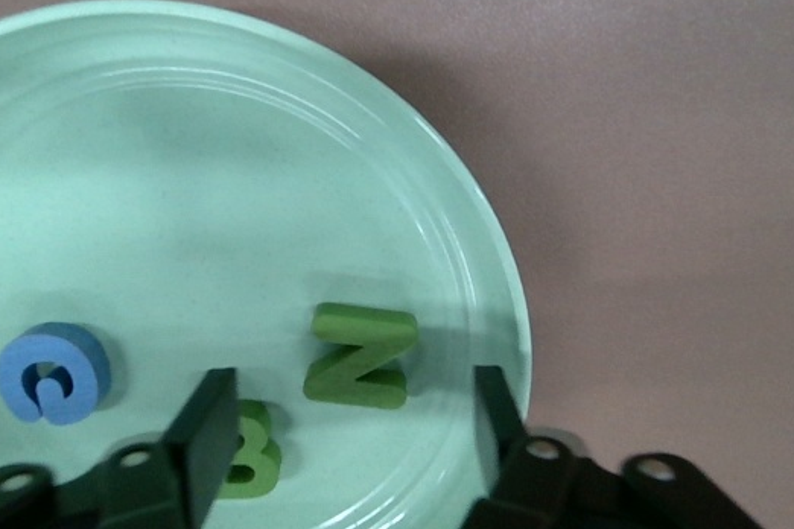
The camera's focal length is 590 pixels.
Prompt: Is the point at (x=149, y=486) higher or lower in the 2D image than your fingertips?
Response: lower

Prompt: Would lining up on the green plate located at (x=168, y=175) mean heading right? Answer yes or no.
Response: no

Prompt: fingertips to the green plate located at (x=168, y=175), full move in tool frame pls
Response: 53 millimetres to the left, 59 millimetres up and 11 millimetres forward

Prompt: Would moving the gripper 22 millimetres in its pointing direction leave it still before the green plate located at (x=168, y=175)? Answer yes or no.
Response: no

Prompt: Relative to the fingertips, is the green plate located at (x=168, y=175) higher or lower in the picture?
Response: higher

